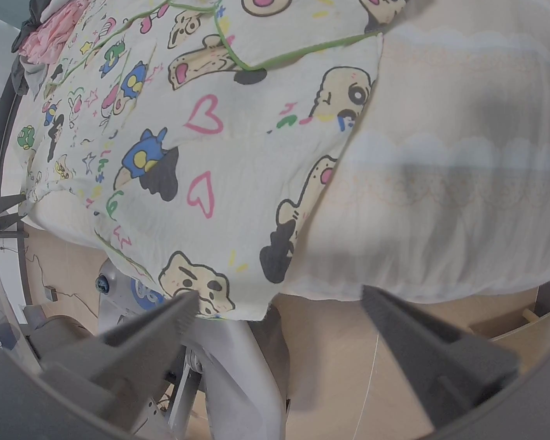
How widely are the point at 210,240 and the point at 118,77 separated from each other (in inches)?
7.34

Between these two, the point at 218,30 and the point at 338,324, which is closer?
the point at 218,30

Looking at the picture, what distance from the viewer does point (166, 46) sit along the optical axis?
0.113m

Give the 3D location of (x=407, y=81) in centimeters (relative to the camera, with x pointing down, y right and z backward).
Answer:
(-6.9, 6.9, -7.7)

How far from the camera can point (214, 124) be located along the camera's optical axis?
92mm

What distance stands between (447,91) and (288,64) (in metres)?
0.086

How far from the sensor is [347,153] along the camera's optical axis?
0.290 feet

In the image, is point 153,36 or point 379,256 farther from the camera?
point 153,36

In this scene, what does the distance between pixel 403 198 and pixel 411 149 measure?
0.079 ft

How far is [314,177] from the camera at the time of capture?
85mm

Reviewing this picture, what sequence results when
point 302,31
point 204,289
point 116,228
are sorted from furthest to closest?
point 116,228, point 204,289, point 302,31

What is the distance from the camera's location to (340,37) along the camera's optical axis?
73mm

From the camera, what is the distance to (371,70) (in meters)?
0.074

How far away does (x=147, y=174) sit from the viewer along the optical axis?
107 millimetres

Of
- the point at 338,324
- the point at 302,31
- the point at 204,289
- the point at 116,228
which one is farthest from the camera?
the point at 338,324

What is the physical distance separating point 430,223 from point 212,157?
11.2cm

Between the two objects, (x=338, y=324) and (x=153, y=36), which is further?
(x=338, y=324)

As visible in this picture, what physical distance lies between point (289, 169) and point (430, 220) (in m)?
0.072

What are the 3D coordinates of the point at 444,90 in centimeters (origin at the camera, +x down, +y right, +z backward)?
(-6.4, 8.9, -7.1)

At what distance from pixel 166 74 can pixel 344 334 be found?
630mm

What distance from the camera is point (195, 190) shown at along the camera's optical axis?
99 mm

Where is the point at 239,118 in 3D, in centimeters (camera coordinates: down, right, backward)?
(-4.9, -1.8, -9.0)

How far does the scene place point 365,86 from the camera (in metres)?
0.073
